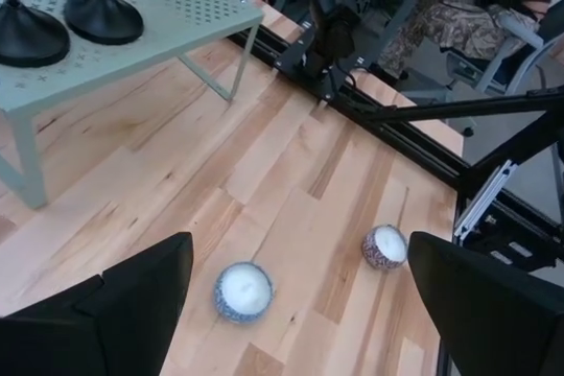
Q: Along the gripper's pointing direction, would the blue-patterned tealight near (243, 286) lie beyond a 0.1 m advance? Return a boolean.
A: true
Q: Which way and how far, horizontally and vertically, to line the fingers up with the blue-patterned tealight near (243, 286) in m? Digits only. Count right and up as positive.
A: [-0.042, -0.167]
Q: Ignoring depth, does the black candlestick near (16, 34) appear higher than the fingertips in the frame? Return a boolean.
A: true
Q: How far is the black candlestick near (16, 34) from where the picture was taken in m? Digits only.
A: 0.269
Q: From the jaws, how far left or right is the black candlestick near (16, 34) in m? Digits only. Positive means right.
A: -0.217
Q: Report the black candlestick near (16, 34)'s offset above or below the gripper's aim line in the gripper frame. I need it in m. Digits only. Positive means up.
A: 0.082
